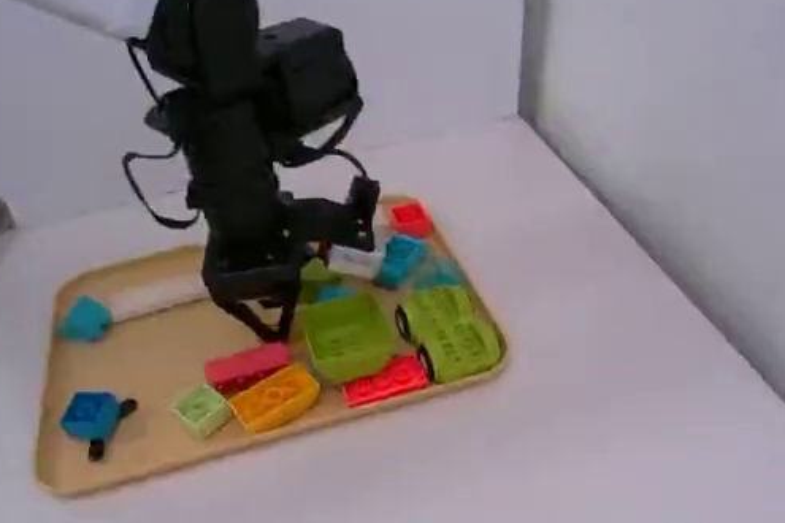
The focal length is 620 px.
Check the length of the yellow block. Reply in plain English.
Somewhere around 0.062 m.
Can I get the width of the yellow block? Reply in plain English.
0.038 m wide.
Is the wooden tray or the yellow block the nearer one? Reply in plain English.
The yellow block, by the look of it.
